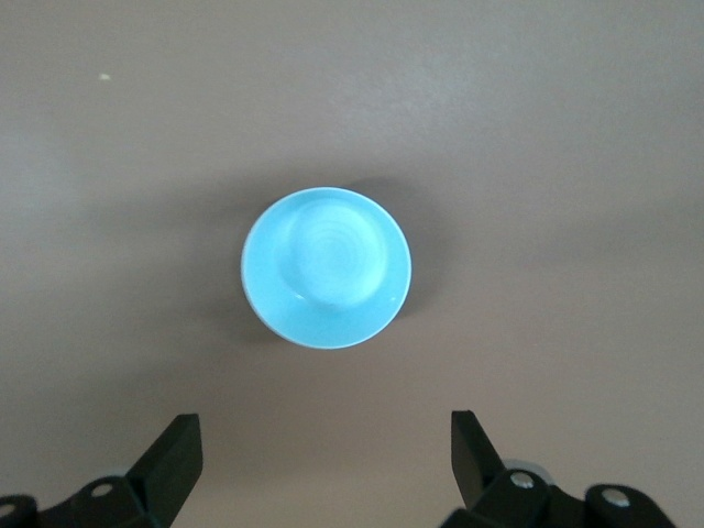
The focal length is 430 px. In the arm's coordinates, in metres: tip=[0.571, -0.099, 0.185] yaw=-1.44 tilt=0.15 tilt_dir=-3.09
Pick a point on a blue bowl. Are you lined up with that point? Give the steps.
Blue bowl: at (326, 255)
Spot straight below the gripper: (341, 275)
Error right in the image ≈ -0.013 m
Error up in the image ≈ 0.017 m
Image right, in the arm's axes = (cos(yaw), sin(yaw)) = (cos(-1.44), sin(-1.44)) = (0.130, -0.991)
Image up, in the arm's axes = (-sin(yaw), cos(yaw)) = (0.991, 0.130)
Move = error right × image right + error up × image up = -0.013 × (0.130, -0.991) + 0.017 × (0.991, 0.130) = (0.015, 0.015) m
Target = tip + move = (0.571, -0.099) + (0.015, 0.015) = (0.586, -0.084) m
Length of the move = √(0.015² + 0.015²) = 0.021 m
Lined up (within 0.02 m)? 0.021 ≥ 0.02, so no
